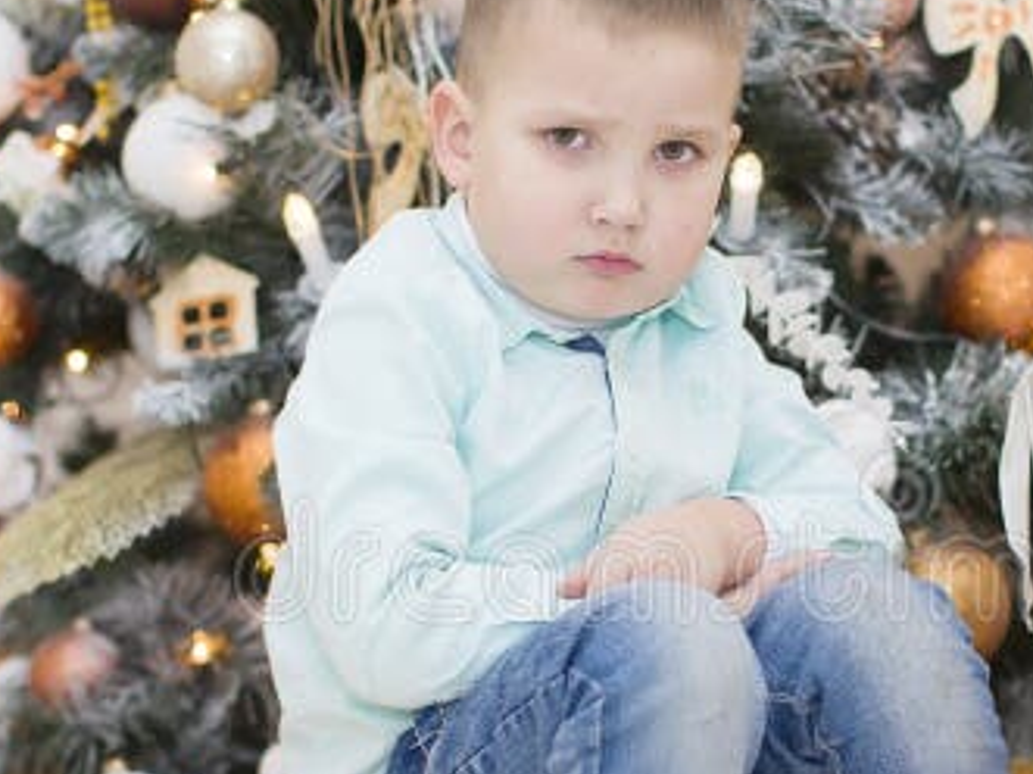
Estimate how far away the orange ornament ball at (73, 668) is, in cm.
173.5
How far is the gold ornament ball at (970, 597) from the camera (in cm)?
162.3
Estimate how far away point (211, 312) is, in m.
1.69
